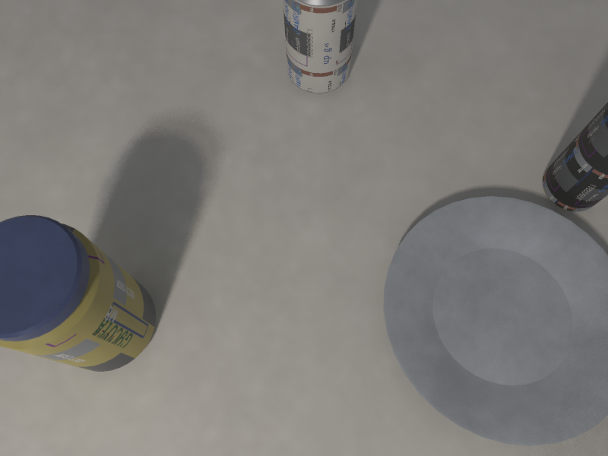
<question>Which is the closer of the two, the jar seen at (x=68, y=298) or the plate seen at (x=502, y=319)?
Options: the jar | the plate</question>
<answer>the jar</answer>
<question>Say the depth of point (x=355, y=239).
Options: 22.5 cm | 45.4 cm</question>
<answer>45.4 cm</answer>
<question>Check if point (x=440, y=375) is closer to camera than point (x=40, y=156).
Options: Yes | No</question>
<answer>Yes</answer>
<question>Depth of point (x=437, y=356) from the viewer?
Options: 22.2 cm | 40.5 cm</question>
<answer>40.5 cm</answer>
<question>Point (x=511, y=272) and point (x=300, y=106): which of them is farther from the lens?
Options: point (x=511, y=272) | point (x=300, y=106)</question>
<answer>point (x=300, y=106)</answer>
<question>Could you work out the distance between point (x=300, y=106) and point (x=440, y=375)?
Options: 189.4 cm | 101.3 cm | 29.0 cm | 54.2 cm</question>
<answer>29.0 cm</answer>
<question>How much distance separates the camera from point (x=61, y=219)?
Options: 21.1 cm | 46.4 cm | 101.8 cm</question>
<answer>46.4 cm</answer>
